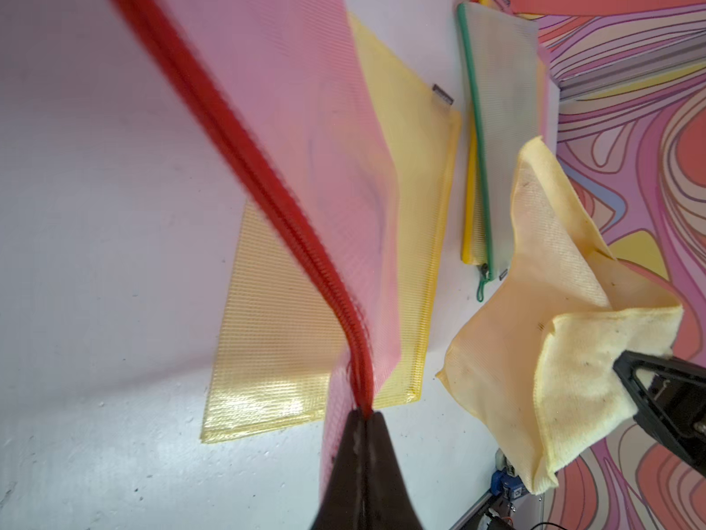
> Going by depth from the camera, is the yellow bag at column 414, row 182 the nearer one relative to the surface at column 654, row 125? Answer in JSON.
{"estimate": true}
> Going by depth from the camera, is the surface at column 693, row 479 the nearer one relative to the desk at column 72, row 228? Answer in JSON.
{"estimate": false}
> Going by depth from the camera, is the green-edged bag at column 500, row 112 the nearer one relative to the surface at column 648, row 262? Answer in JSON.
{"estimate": true}
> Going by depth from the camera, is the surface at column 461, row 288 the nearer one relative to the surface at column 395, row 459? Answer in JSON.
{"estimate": false}
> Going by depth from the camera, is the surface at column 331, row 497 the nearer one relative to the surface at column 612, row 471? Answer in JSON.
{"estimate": true}
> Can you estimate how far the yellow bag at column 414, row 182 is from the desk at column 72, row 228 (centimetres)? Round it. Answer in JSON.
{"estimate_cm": 28}
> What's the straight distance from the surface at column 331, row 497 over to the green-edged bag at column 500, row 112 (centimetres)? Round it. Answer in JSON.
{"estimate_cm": 50}
